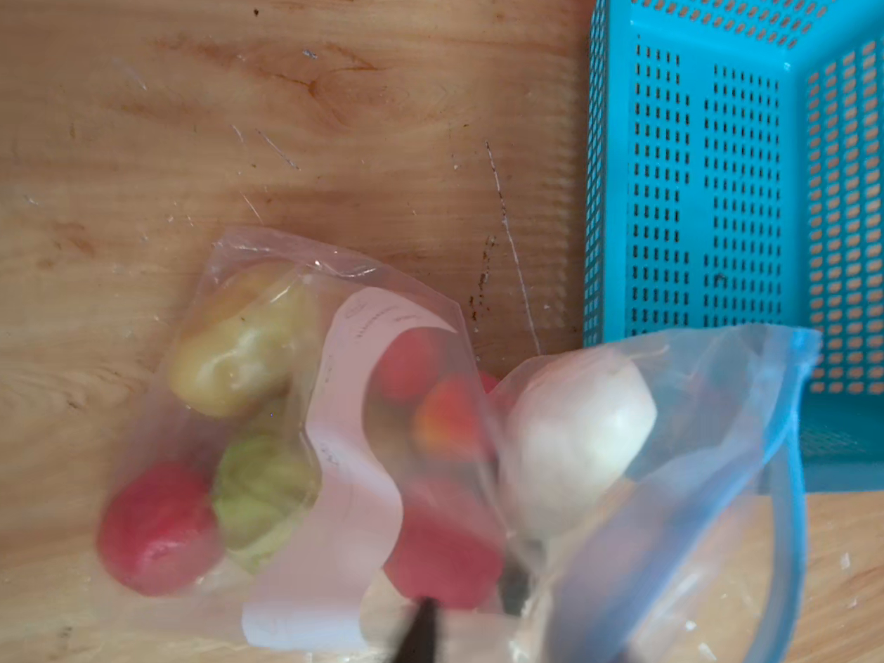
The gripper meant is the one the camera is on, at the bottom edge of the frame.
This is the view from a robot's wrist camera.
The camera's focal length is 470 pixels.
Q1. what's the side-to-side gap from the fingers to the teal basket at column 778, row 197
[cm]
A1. Right by 23.7 cm

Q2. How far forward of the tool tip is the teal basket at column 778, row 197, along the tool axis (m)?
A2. 0.351 m

